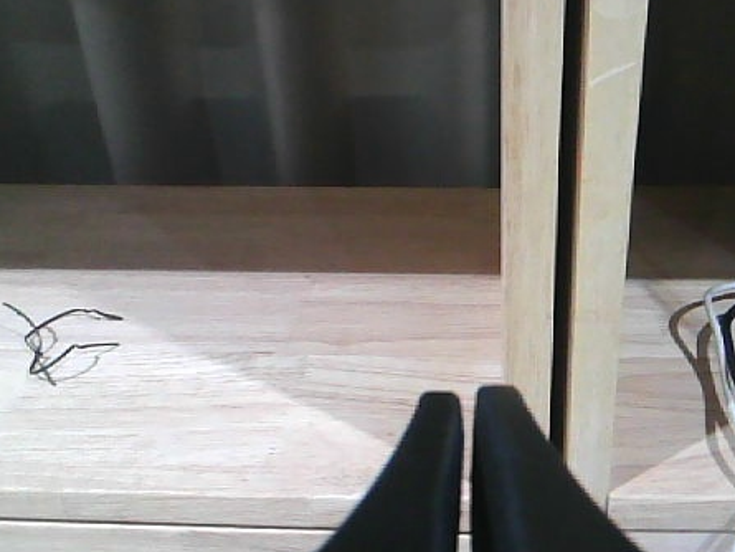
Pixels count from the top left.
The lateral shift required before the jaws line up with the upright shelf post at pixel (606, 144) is 45 mm right.
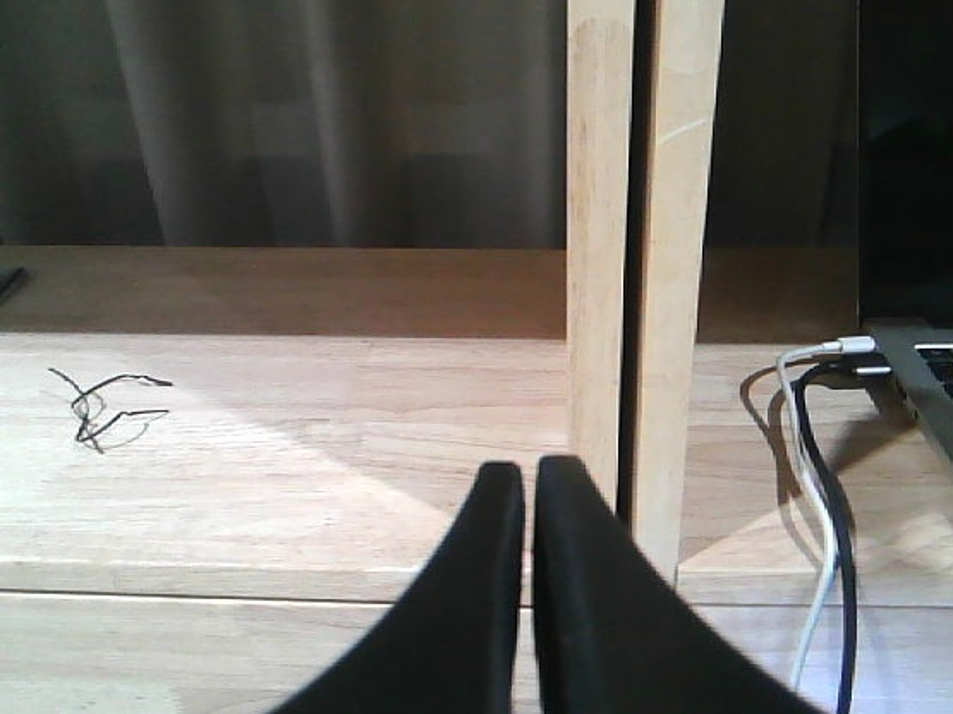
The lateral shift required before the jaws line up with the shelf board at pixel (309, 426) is 101 mm left.
